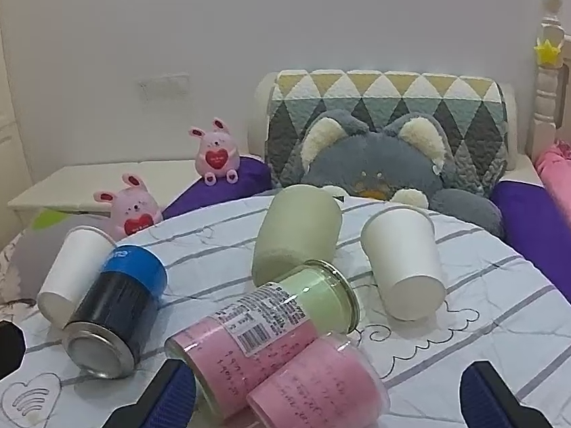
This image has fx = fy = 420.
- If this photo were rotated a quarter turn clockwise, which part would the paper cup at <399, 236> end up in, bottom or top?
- bottom
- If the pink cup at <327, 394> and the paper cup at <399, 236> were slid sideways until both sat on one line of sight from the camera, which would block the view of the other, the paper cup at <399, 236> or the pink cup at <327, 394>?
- the pink cup
